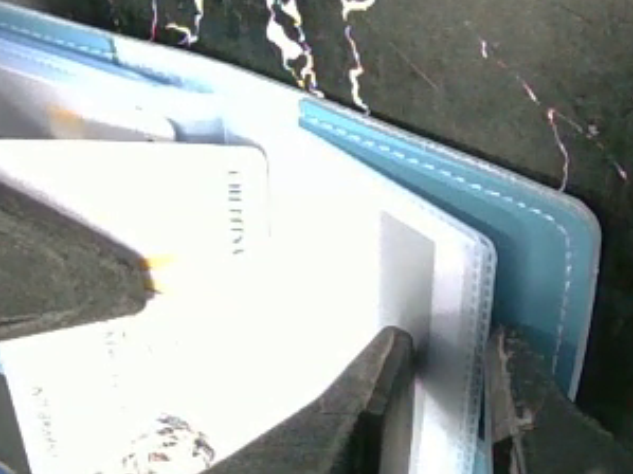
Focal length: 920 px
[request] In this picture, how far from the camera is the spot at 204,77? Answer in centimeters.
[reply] 17.4 centimeters
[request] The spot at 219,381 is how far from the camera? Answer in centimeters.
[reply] 19.3 centimeters
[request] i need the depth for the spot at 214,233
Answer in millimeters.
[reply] 173 millimeters
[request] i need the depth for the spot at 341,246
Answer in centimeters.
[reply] 15.7 centimeters
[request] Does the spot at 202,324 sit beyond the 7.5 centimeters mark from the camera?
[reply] Yes
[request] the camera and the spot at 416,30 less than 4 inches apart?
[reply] No
